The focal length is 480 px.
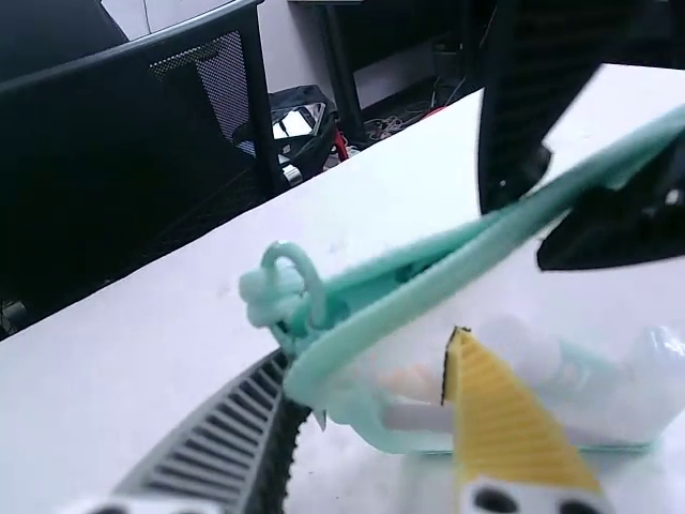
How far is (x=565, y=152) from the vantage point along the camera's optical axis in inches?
20.81

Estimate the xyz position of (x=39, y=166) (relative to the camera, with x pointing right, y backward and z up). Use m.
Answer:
(-0.385, -0.616, 0.118)

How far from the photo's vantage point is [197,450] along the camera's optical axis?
0.09m

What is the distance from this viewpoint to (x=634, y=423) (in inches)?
9.10

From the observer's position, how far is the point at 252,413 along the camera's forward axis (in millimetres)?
102

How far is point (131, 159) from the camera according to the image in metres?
0.69

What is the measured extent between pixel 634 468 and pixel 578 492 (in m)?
0.20

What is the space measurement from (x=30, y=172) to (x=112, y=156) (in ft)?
0.33

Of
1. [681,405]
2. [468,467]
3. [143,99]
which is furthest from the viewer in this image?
[143,99]

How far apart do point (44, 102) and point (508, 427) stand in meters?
0.66

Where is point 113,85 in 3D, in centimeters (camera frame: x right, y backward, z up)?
(-29.3, -62.4, 22.4)

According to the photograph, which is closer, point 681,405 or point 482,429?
point 482,429

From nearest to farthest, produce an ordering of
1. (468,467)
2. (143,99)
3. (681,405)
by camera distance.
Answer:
1. (468,467)
2. (681,405)
3. (143,99)

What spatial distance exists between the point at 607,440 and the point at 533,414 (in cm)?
17.0

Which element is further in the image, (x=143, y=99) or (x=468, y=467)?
(x=143, y=99)

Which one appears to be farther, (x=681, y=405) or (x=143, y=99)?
(x=143, y=99)

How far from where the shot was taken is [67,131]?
61.6 cm

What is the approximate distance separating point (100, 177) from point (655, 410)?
68.5 cm

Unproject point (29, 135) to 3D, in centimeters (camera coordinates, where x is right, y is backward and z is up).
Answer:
(-38.1, -58.9, 15.1)

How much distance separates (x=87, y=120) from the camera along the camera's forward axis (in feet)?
2.05

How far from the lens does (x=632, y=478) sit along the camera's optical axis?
23.2 cm

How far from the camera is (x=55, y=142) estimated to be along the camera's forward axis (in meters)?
0.61

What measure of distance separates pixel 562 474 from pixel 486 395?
0.03 metres
